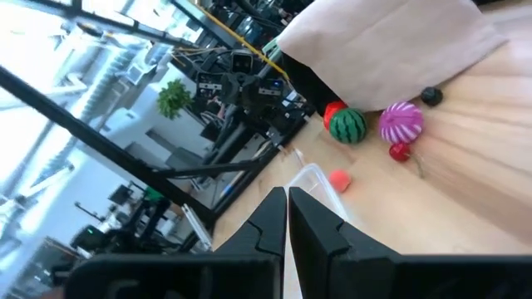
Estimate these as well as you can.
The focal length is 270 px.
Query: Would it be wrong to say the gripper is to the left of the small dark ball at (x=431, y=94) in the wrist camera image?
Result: No.
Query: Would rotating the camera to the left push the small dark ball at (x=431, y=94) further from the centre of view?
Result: Yes.
